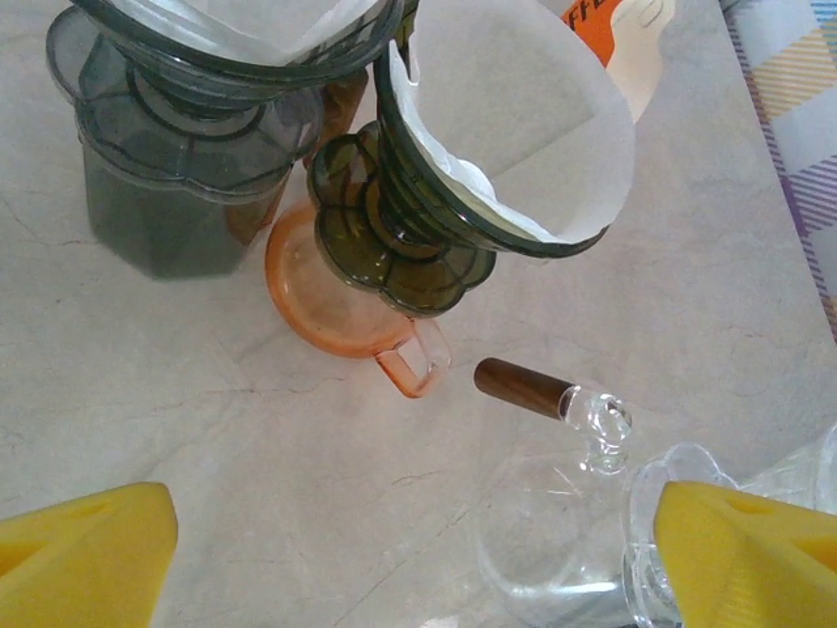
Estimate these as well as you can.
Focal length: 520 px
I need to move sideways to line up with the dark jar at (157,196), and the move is 0.095 meters left.
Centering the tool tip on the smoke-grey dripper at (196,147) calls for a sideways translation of 0.080 meters left.
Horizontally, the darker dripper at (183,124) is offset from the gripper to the left.
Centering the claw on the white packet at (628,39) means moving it 0.167 meters right and 0.092 meters up.
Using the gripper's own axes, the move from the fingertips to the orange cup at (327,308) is 0.049 meters left, 0.057 meters down and 0.207 meters forward.
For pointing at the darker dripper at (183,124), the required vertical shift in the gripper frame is up.
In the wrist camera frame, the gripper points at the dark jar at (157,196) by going up.
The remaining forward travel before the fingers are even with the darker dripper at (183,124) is 0.133 meters.
